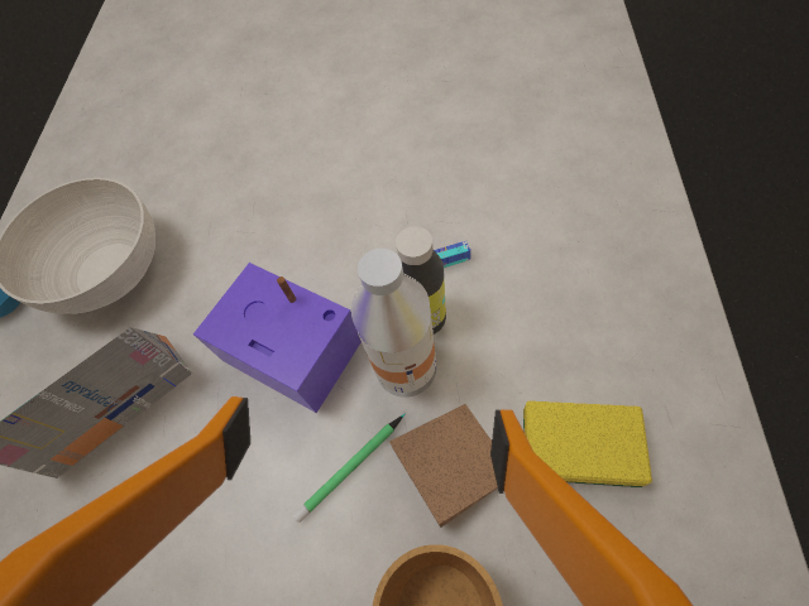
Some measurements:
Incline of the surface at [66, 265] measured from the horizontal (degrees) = 35 deg
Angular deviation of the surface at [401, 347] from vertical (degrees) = 1 deg
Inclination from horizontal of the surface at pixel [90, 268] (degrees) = 0 deg
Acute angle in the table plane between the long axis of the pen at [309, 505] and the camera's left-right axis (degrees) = 43 deg
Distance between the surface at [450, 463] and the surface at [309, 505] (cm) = 13.0 cm
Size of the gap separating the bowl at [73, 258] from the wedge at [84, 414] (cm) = 6.2 cm
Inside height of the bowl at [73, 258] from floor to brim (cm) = 6.8 cm
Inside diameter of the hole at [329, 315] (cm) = 1.2 cm
